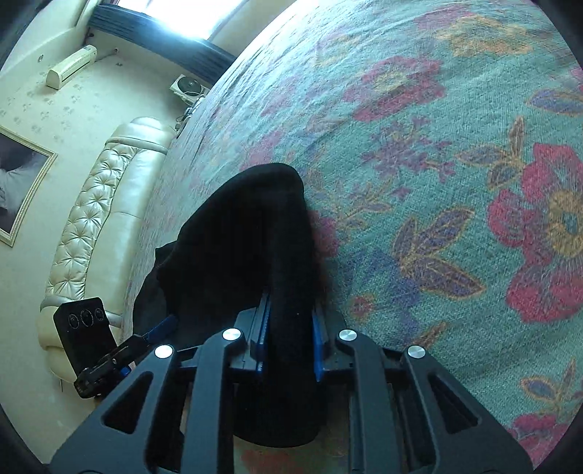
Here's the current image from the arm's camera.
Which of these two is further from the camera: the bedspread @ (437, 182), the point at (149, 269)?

point at (149, 269)

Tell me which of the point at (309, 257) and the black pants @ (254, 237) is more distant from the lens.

black pants @ (254, 237)

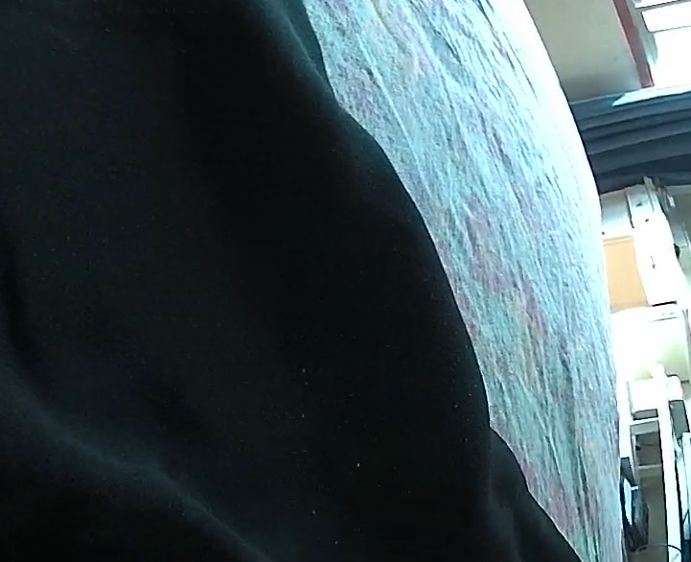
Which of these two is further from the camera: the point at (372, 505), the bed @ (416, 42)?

bed @ (416, 42)

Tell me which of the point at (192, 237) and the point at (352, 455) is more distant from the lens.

point at (352, 455)

